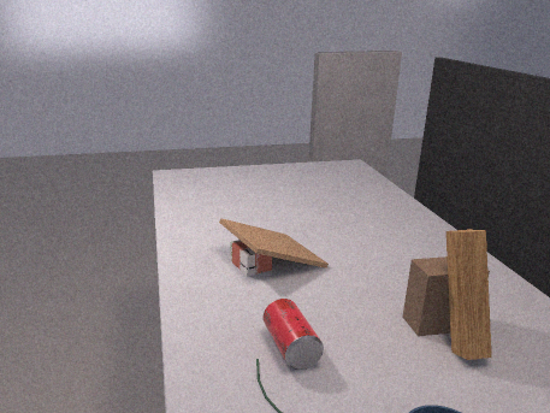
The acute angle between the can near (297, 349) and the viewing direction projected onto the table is 20°.
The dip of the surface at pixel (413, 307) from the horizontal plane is 90°.
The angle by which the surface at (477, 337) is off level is 68°.
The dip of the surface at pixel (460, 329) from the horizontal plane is 89°.
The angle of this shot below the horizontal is 22°.
